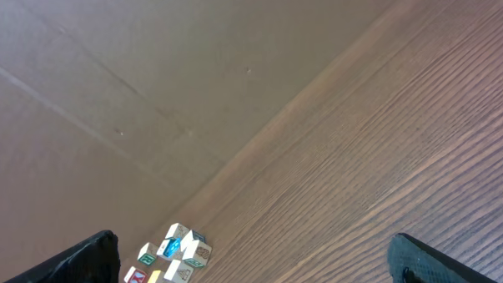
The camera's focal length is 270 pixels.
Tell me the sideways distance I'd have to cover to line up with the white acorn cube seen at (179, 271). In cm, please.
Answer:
12.8 to the left
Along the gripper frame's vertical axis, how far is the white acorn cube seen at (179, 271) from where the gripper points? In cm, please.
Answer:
28.8 down
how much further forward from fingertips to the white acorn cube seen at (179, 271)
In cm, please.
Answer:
23.4
